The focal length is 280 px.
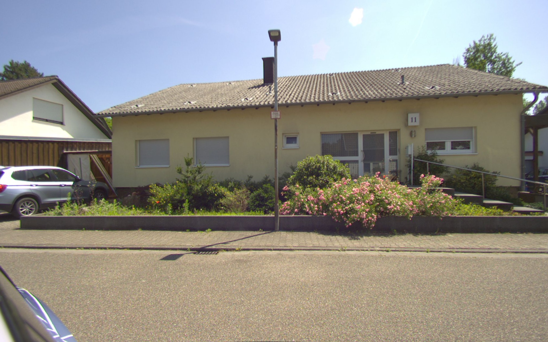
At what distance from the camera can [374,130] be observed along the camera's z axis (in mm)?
11077

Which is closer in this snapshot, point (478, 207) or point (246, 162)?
point (478, 207)

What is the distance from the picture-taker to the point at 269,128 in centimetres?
1151

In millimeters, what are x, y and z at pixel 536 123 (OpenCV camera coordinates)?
(10081, -1718, 10754)

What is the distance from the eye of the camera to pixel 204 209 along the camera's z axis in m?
9.90

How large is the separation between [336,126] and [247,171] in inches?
155

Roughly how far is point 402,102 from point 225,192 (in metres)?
7.22

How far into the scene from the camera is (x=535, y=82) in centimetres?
954

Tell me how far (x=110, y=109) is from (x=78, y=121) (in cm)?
776

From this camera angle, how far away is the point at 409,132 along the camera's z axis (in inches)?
413

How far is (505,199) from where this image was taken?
869 centimetres

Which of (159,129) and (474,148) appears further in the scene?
(159,129)

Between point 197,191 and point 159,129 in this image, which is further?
point 159,129

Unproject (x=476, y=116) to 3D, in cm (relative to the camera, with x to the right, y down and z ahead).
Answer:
(734, -183, 1011)

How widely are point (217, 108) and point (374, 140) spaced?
627 cm

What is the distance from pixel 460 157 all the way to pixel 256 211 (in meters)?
7.64

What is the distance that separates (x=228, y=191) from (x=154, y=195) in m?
2.92

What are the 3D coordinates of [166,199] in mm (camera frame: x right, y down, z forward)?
(-3400, 946, 9343)

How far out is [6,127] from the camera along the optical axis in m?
14.4

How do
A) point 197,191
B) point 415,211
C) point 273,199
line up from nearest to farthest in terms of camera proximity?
point 415,211, point 273,199, point 197,191

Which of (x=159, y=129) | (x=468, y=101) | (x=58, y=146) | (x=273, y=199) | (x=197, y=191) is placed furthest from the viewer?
(x=58, y=146)

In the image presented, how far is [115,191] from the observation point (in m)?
14.9

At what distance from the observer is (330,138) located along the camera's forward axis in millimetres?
11560
